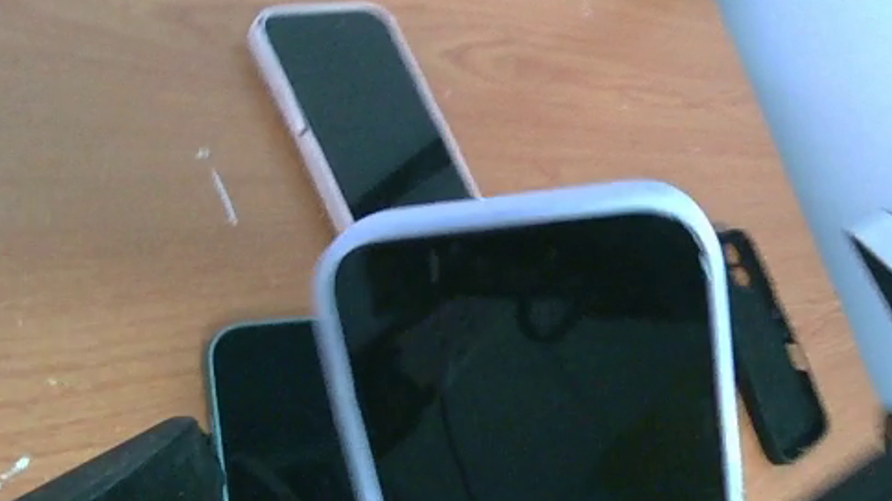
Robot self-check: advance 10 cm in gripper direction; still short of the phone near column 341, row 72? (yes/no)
yes

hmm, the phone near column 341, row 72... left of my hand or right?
left

